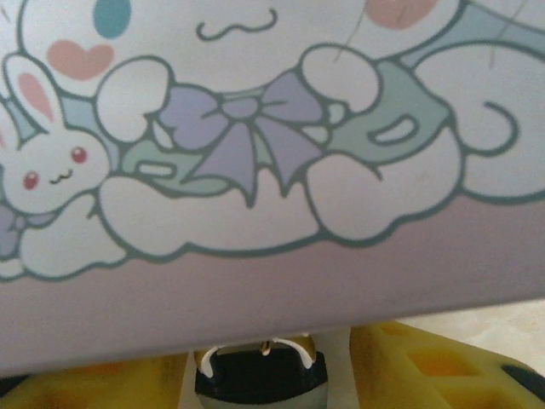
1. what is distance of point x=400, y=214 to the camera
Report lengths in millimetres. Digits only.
48
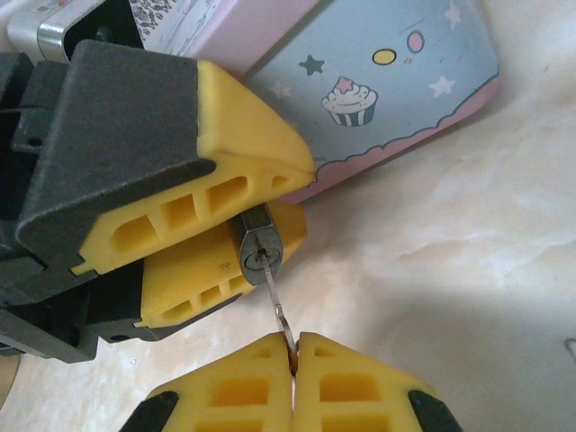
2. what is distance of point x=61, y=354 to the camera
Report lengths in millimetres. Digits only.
106
